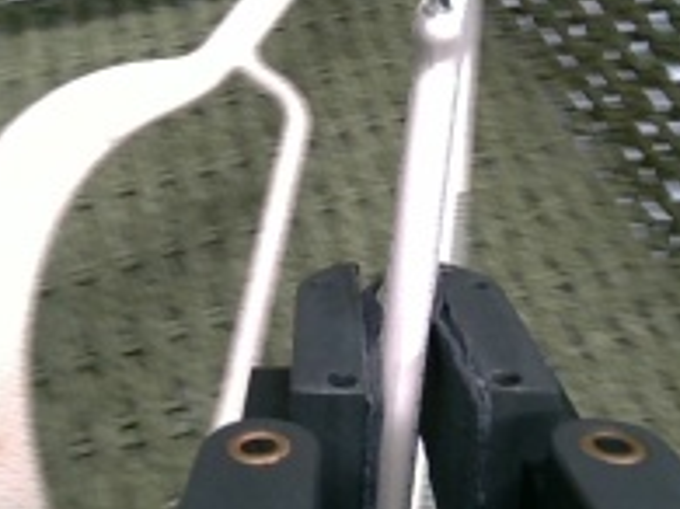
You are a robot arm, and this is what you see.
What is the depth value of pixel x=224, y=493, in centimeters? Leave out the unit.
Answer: 6.2
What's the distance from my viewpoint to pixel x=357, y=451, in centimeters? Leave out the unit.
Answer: 7.7
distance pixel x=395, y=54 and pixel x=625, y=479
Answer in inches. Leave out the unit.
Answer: 9.4
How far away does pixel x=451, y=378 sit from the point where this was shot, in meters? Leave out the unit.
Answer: 0.085
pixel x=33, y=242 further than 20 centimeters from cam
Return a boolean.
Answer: false
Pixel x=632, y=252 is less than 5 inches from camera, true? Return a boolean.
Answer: false
